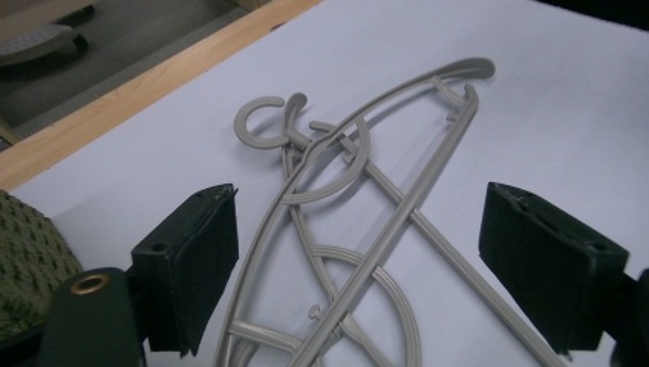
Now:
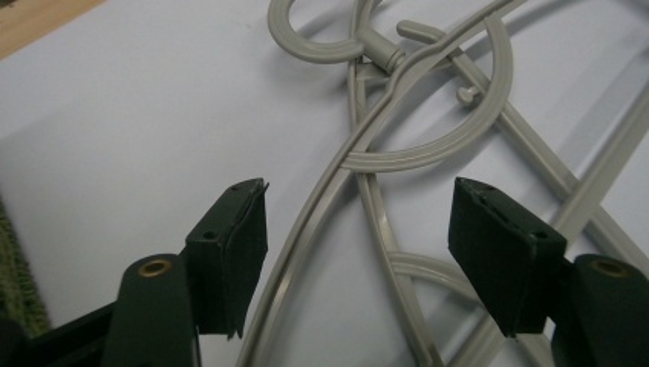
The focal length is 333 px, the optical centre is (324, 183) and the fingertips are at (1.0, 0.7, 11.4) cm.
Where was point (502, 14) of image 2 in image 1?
[364, 115]
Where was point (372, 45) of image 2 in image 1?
[294, 137]
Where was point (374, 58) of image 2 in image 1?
[295, 144]
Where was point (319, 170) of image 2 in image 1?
[268, 209]
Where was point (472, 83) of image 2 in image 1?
[350, 152]
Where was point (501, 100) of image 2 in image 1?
[364, 157]
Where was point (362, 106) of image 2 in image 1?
[290, 170]
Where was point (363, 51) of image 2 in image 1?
[289, 141]
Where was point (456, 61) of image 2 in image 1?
[342, 141]
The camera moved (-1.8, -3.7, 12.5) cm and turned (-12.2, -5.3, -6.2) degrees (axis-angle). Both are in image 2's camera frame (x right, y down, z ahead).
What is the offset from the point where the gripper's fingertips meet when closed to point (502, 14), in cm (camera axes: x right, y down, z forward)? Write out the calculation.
In image 1: (364, 115)
Lens distortion: small
With the camera's turn undone = (364, 115) rotated by (12.2, 5.3, 6.2) degrees = (412, 42)
Disparity in x = 412 - 502 = -90 px
Pixels from centre = 412 - 324 = 88 px
Depth = (focal length * move right - pixels from centre * move ahead) / disparity = (333 * (-1.8) - 88 * 12.5) / (-90) = (-599.4 - 1100) / (-90) = -1699.4 / (-90) = 18.9 cm
Right of the camera = (x - centre x) * depth / focal length = (502 - 324) * 18.9 / 333 = 10.1 cm
Down from the camera = (y - centre y) * depth / focal length = (14 - 183) * 18.9 / 333 = -9.6 cm
Offset = (right, down, depth) - fingertips = (10.1, -9.6, 18.9) - (1.0, 0.7, 11.4) = (9.1, -10.3, 7.5) cm
Would closing now pinch that exact spot? no
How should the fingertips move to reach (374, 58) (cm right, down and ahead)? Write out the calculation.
In image 1: (295, 144)
Lens distortion: small
With the camera's turn undone = (295, 144) rotated by (12.2, 5.3, 6.2) degrees = (334, 68)
Disparity in x = 334 - 374 = -40 px
Pixels from centre = 334 - 324 = 10 px
Depth = (focal length * move right - pixels from centre * move ahead) / disparity = (333 * (-1.8) - 10 * 12.5) / (-40) = (-599.4 - 125) / (-40) = -724.4 / (-40) = 18.1 cm
Right of the camera = (x - centre x) * depth / focal length = (374 - 324) * 18.1 / 333 = 2.7 cm
Down from the camera = (y - centre y) * depth / focal length = (58 - 183) * 18.1 / 333 = -6.8 cm
Offset = (right, down, depth) - fingertips = (2.7, -6.8, 18.1) - (1.0, 0.7, 11.4) = (1.7, -7.5, 6.7) cm
Would closing now pinch that exact spot? no
